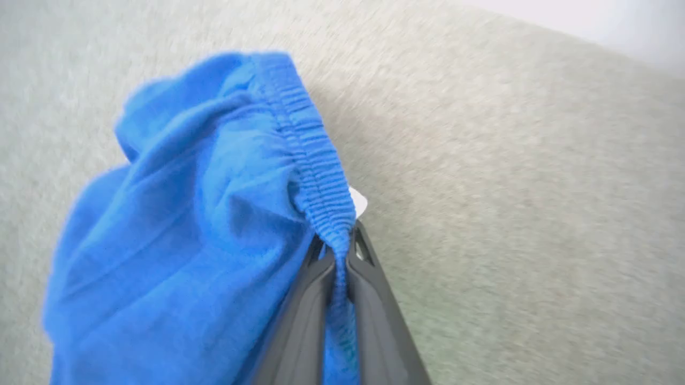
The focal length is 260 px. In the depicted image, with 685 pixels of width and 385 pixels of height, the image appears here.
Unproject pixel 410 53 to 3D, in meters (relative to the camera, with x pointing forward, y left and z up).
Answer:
(0.193, -0.051, 0.100)

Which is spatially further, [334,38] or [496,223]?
[334,38]

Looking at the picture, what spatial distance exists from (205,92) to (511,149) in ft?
0.589

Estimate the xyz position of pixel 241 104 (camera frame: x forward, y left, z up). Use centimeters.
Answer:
(11.6, 4.4, 3.8)

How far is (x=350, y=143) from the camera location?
16.8cm

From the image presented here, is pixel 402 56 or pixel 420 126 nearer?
pixel 420 126

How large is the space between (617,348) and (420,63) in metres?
0.206

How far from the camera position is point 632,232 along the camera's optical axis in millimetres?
150

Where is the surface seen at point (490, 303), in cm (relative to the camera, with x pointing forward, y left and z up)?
(13.9, -8.0, -6.0)

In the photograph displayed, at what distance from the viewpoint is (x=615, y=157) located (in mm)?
165

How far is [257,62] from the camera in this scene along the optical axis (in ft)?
0.388

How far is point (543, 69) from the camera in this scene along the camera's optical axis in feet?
0.619

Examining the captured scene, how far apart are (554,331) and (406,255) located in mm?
86

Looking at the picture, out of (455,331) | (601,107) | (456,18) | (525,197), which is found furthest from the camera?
(456,18)

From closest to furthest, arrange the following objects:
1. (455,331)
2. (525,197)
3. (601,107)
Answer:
(455,331) < (525,197) < (601,107)

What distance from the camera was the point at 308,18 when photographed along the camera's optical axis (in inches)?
8.12

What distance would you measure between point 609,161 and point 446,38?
13.9 cm

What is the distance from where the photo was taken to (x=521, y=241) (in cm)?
14.8

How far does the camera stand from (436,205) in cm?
15.5

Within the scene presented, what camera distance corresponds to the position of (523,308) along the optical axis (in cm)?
13.8

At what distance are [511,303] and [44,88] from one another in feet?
1.156

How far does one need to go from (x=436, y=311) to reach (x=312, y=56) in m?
0.184

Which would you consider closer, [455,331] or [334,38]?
[455,331]
